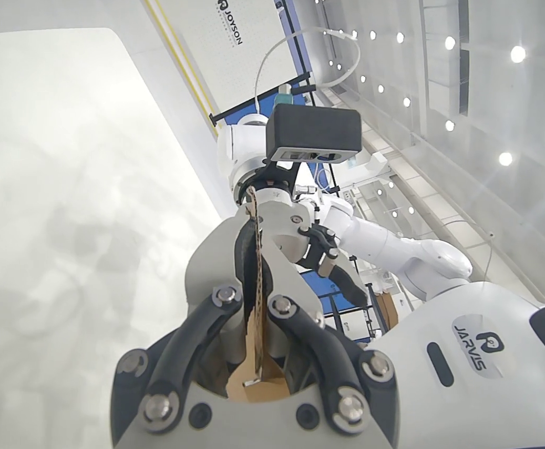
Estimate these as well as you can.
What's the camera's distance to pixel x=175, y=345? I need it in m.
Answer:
0.07 m.
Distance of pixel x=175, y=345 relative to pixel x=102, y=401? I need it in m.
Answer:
0.29 m.
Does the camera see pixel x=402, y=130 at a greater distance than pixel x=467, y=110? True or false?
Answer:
True.
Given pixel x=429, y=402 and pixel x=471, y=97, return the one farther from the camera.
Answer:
Pixel x=471, y=97.
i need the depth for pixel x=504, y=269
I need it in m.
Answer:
4.28 m.
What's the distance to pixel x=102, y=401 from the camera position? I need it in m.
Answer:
0.25 m.
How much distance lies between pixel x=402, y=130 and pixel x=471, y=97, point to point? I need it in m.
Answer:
1.91 m.
